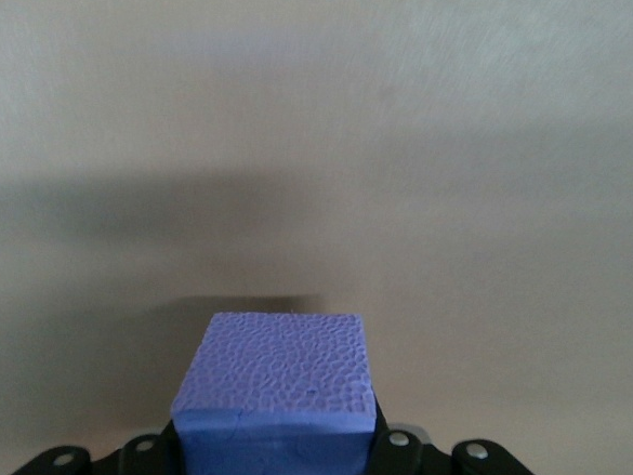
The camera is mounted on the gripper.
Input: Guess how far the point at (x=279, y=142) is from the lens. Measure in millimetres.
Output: The camera is 192 mm from the point at (x=279, y=142).
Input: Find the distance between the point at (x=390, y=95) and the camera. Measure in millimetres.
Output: That's 188 mm.
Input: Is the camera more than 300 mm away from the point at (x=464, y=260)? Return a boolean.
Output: false
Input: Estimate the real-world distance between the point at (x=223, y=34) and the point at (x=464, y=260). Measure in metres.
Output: Around 0.154 m, point to point.
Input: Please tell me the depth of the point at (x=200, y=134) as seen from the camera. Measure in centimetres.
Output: It's roughly 19.0 cm from the lens.
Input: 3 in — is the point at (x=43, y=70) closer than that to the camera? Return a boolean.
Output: false
